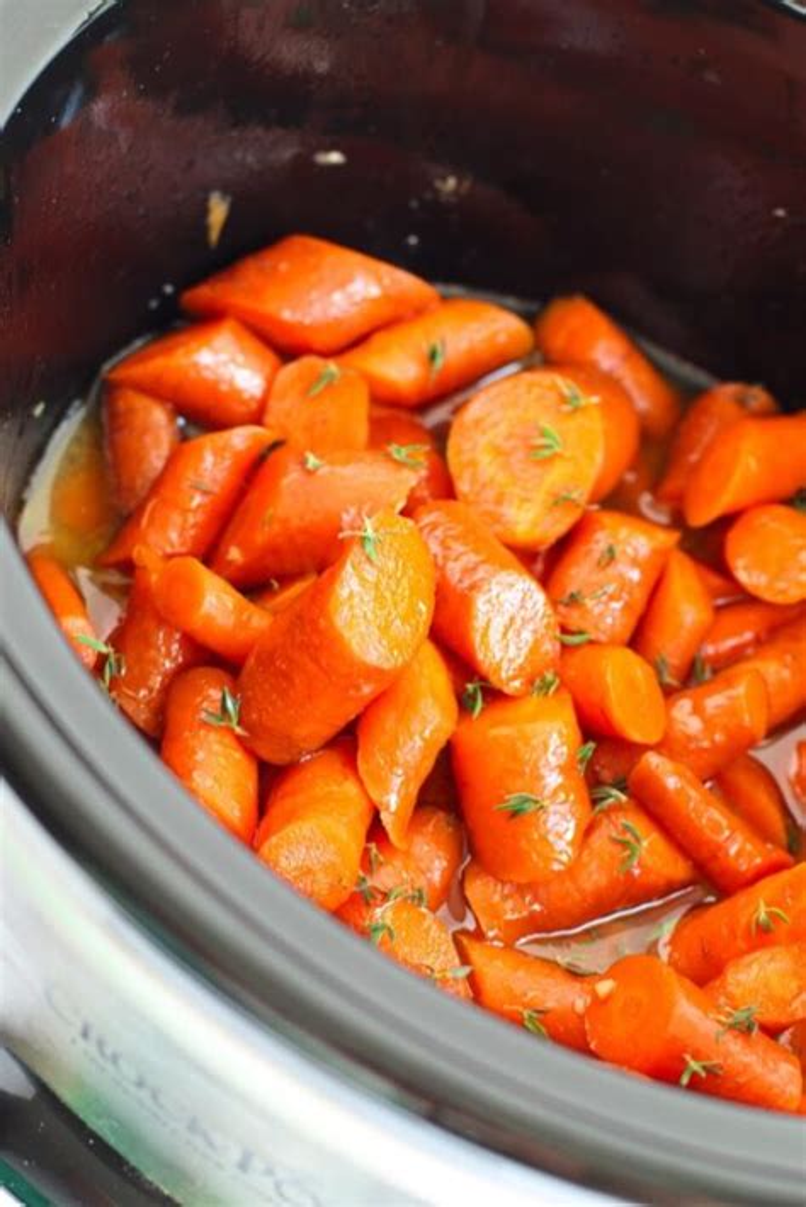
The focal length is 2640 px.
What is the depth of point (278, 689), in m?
0.555
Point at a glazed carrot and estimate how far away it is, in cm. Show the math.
Location: (312, 296)
Opposite edges: (182, 296), (437, 300)
Size in the image = sqrt((437 - 182)**2 + (300 - 296)**2) = 255 px
Physical size ~ 6.2 cm
Distance = focal length * physical size / size in the image = 2640 * 6.2 / 255 = 64.2 cm
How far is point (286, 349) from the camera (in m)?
0.646
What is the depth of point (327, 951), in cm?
45.4
